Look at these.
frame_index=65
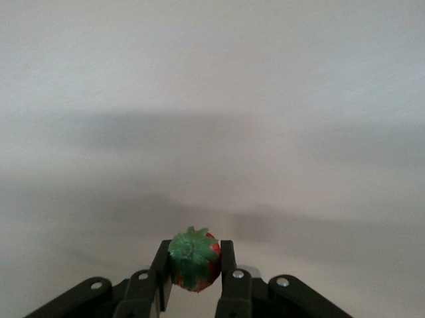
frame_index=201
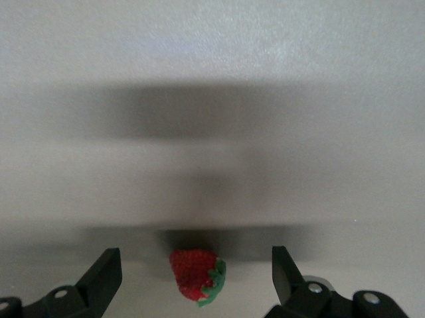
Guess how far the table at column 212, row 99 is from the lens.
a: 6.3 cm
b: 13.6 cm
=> b
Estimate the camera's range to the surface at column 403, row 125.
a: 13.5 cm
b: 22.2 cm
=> a
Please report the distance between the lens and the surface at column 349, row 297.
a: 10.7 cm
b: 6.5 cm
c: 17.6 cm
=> c
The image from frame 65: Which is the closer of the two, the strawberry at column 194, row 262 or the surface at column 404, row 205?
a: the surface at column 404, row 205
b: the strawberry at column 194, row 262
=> b
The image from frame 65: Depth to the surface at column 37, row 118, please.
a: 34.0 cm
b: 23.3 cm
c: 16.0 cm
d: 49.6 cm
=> b
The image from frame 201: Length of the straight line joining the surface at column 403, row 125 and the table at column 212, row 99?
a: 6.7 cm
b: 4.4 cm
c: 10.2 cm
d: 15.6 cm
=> c
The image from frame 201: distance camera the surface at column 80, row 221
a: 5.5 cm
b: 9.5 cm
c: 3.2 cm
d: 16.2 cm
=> d
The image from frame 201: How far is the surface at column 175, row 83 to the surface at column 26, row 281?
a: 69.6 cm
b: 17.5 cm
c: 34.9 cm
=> b
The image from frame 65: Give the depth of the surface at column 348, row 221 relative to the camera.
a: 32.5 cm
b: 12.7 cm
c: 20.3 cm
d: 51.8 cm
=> c
